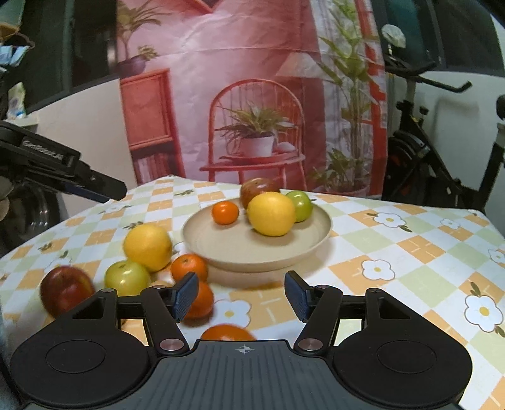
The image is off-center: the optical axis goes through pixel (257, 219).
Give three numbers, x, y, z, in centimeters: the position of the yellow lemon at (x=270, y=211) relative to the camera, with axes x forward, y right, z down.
[28.1, 3.5, -1.1]

